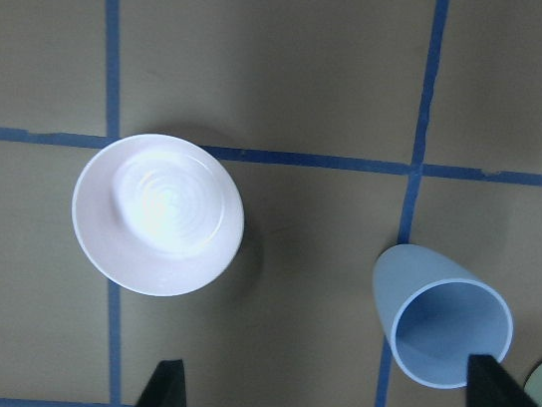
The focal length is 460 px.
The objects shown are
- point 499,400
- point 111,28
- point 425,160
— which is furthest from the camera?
point 425,160

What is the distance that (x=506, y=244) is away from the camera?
1.308 feet

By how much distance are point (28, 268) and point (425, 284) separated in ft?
1.056

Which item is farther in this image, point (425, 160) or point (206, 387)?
point (206, 387)

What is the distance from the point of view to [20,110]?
36.8 centimetres

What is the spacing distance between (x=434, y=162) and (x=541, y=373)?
0.229 m

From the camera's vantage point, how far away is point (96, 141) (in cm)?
37.4

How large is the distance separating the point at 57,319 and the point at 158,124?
0.194 meters

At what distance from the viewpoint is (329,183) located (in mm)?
384

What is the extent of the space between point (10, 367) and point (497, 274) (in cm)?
44.2

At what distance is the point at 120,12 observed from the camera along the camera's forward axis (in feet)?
1.152

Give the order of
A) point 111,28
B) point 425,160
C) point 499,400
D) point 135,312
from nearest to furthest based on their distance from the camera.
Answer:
point 499,400, point 111,28, point 425,160, point 135,312

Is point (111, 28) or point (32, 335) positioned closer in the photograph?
point (111, 28)

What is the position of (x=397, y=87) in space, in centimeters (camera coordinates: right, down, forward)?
(10.1, -9.3, 36.6)

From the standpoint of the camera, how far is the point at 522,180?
38.6 cm

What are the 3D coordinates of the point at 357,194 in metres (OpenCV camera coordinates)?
(0.072, -0.008, 0.386)

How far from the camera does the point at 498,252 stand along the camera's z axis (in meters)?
0.400

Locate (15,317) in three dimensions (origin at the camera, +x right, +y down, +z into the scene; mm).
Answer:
(-221, 99, 408)

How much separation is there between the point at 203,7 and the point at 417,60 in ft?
0.562

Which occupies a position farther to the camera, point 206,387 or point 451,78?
point 206,387

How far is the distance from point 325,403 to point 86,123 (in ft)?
1.067

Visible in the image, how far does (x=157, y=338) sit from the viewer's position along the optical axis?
415mm

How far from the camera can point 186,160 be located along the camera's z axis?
0.366m
